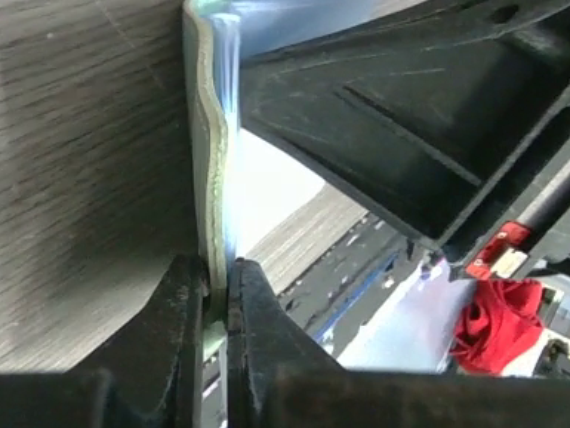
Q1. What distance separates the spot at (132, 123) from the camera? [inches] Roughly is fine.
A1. 7 in

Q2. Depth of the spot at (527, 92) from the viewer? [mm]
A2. 176 mm

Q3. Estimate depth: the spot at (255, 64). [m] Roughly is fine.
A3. 0.18 m

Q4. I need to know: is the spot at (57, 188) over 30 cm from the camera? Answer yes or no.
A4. No

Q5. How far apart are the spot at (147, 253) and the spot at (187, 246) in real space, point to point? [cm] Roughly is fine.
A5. 2 cm

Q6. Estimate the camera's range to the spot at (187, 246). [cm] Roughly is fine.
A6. 22 cm

